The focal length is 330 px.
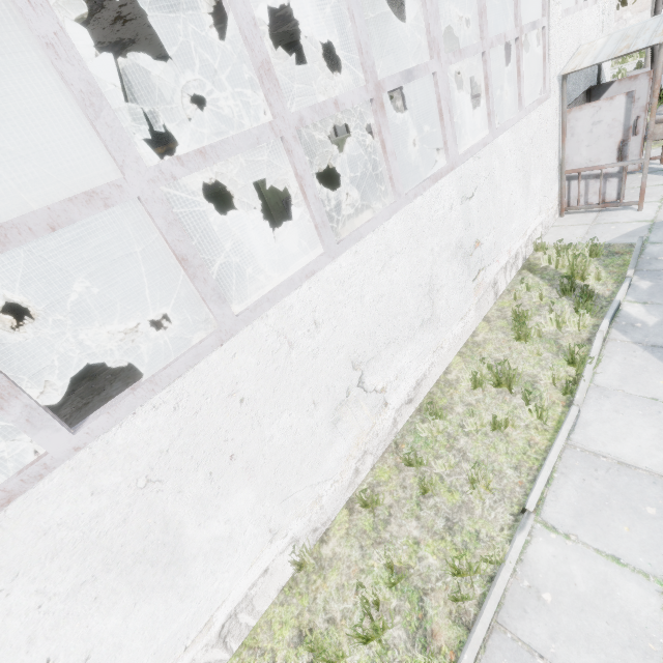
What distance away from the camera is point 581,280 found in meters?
5.96

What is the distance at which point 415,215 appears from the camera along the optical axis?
416 centimetres

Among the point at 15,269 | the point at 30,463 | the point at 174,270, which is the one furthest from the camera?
the point at 15,269

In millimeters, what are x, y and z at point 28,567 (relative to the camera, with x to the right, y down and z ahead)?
(-1850, 1439, 2023)

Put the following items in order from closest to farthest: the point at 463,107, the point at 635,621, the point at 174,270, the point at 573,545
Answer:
the point at 635,621 < the point at 573,545 < the point at 174,270 < the point at 463,107

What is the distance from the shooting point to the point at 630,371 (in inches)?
167

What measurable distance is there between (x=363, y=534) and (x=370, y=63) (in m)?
4.98

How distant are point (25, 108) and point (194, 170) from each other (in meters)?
11.5

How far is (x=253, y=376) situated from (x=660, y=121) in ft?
38.2

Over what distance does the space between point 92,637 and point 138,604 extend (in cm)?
29

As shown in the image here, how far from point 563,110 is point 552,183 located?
4.68ft

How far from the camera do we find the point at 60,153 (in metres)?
15.2

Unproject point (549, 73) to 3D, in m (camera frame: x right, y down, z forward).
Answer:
(4.23, -5.01, 6.43)

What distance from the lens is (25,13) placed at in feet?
5.49

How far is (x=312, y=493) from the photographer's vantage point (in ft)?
12.1

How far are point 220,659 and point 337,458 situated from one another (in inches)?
83.4

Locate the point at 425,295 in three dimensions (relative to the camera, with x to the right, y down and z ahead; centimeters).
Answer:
(131, -50, 462)

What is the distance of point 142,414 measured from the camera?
2330 mm

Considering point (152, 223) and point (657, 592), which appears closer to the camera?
point (152, 223)

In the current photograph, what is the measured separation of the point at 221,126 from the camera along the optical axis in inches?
326

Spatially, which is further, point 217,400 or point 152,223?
point 217,400

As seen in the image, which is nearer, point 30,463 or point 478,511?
point 30,463

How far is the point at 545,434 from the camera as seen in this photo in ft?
13.0
